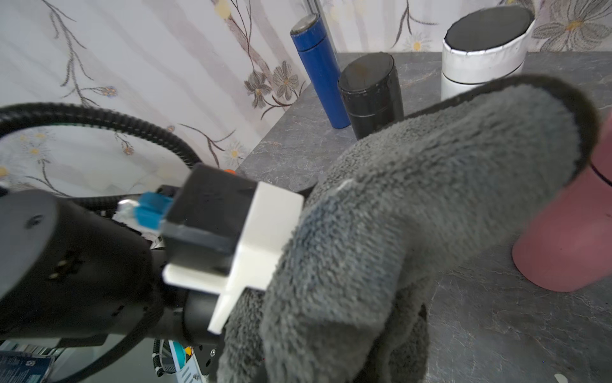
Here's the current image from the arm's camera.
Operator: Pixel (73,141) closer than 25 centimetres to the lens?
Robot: no
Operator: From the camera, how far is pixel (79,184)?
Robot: Looks like 48.4 centimetres.
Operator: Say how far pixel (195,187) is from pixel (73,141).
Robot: It's about 60.2 centimetres.
